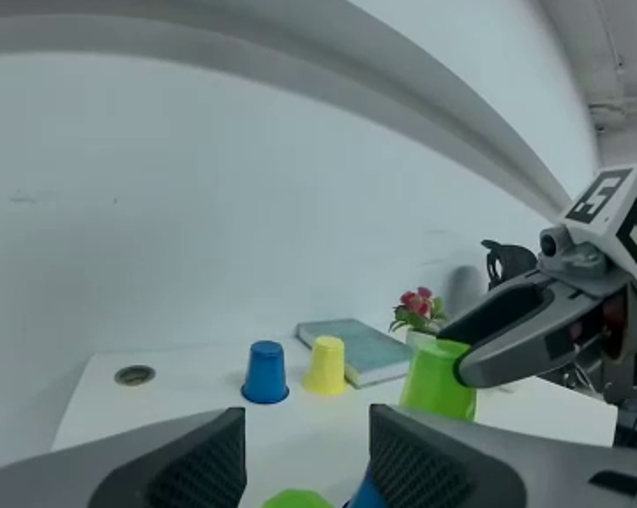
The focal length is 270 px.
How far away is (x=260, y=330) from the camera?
569 mm

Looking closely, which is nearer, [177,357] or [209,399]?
[209,399]

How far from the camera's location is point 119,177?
1.323 ft

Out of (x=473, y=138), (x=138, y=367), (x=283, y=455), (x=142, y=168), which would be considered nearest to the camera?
(x=283, y=455)

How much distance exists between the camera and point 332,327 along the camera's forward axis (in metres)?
0.610

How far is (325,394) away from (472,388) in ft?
0.891

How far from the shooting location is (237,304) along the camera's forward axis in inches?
21.19

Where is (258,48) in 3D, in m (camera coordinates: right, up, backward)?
(-0.126, 0.454, -0.506)

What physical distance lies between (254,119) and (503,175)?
1173 mm

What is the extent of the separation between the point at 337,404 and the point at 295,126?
1.829ft

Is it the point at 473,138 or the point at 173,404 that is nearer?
the point at 173,404

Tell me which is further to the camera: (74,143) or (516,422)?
(74,143)

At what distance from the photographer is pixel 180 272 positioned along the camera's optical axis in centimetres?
47.4

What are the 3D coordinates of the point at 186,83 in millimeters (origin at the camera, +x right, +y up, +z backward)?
(-251, 336, -444)

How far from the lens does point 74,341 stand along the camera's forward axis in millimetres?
371

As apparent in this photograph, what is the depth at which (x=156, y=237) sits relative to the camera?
1.465ft

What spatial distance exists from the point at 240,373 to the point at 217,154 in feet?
1.357

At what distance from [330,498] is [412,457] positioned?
0.218 metres

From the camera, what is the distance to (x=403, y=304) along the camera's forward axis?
1.808ft

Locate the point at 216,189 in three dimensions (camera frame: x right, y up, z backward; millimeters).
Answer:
(-198, 128, -497)

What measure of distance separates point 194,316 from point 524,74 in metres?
1.583

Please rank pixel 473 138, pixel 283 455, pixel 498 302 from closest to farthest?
pixel 498 302 < pixel 283 455 < pixel 473 138

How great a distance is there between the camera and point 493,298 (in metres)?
0.211
